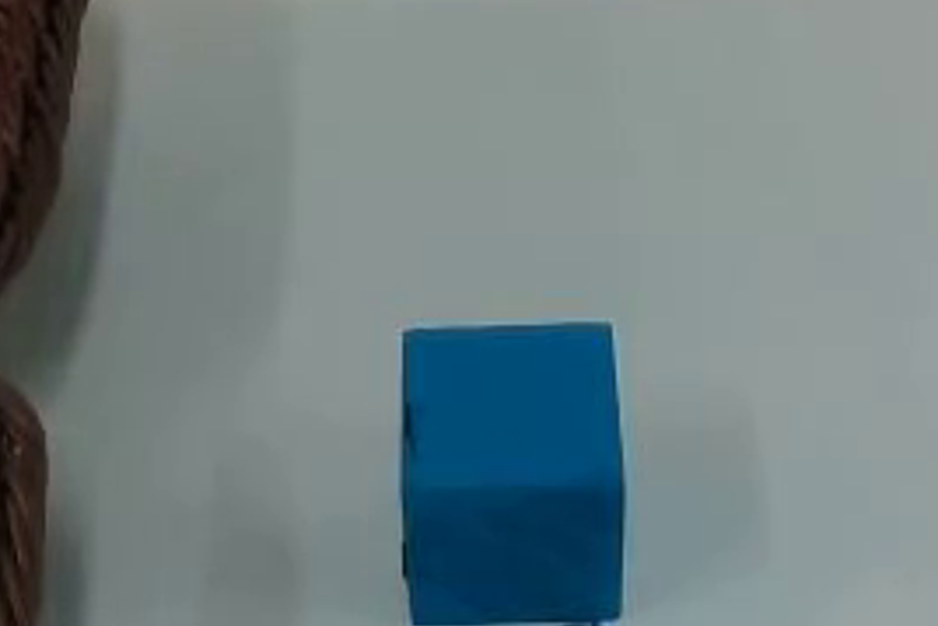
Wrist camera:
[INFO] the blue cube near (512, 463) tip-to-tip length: 0.067 m.
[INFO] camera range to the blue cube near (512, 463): 0.455 m.
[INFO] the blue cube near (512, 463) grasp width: 0.046 m.
